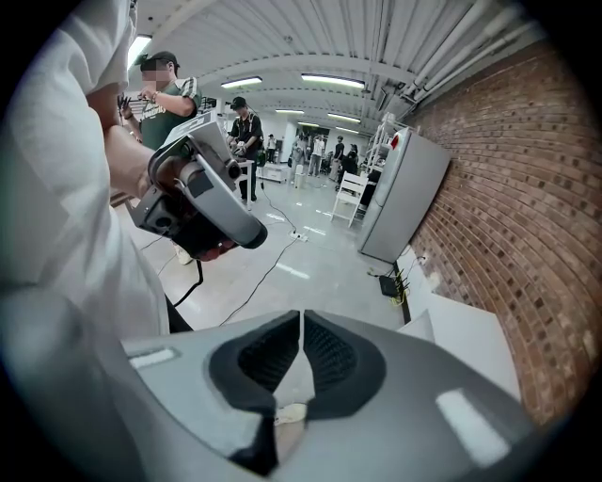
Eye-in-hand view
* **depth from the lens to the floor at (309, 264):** 1.49 metres
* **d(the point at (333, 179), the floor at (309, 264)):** 4.05 metres
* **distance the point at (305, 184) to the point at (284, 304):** 3.76 metres
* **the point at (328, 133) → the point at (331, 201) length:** 2.88 metres
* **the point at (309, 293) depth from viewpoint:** 1.19 metres
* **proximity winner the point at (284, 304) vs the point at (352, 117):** the point at (284, 304)
